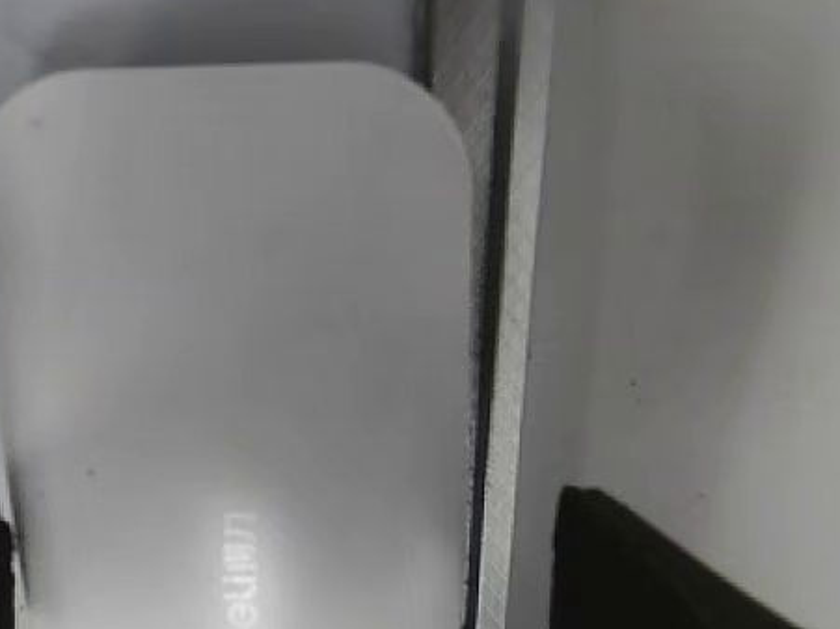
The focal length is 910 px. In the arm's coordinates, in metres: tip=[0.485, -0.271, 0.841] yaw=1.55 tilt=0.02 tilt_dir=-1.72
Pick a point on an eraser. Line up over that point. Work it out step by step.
Eraser: at (280, 512)
Spot straight below the gripper: (278, 544)
Offset right in the picture ≈ 0.000 m
Offset up in the picture ≈ 0.004 m
Picture right, in the arm's axes = (cos(yaw), sin(yaw)) = (cos(1.55), sin(1.55)) = (0.021, 1.000)
Picture up, in the arm's axes = (-sin(yaw), cos(yaw)) = (-1.000, 0.021)
Move = offset right * picture right + offset up * picture up = 0.000 * (0.021, 1.000) + 0.004 * (-1.000, 0.021) = (-0.004, 0.000) m
Goal = tip + move = (0.485, -0.271) + (-0.004, 0.000) = (0.481, -0.271) m
Length of the move = sqrt((-0.004)^2 + 0.000^2) = 0.004 m
Lined up before moving (within 0.02 m)? 0.004 < 0.02, so yes
